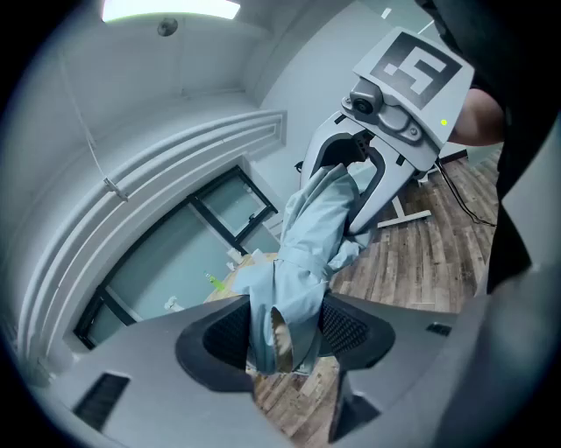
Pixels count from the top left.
please estimate depth for point 350,185
Give it in meters. Answer: 0.12 meters
From where this photo was taken, how far away is point 304,265? Give it in meters. Answer: 0.10 meters
For this image, determine the depth of point 190,189. Give it in meters. Answer: 1.43 meters
How far into the scene is point 282,138, counting from the camera? Give it in meters. Answer: 2.27 meters
How far away does point 273,241 sit from the point where this was shot? Give it in meters. Answer: 2.15 meters
For point 166,274 and point 325,239, whose distance to the camera is larger? Answer: point 166,274
Q: distance between point 350,185 and point 273,241? Give it in meters. Answer: 2.06 meters
